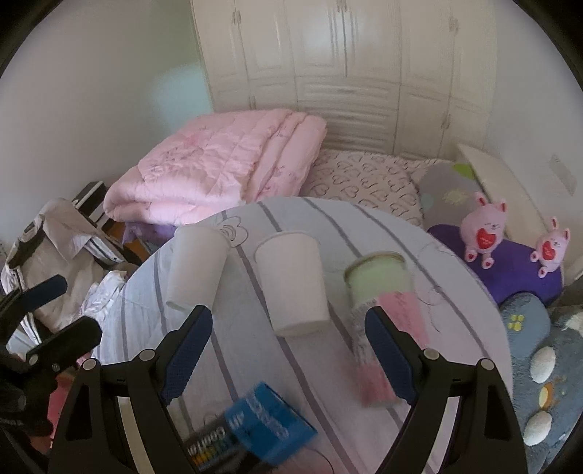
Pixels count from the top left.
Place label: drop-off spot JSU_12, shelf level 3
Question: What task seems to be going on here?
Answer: Picking up or arranging containers on a table

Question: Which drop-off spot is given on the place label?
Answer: JSU_12

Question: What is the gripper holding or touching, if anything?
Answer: The gripper doesn't appear to be holding anything.

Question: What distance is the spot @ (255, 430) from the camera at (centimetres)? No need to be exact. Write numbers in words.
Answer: eleven centimetres

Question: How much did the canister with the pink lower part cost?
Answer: The photo doesn't show its price, so I can't tell.

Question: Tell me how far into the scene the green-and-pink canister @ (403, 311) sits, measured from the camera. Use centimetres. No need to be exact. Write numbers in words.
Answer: fifteen centimetres

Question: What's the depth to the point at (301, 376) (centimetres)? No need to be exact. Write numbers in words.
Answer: nineteen centimetres

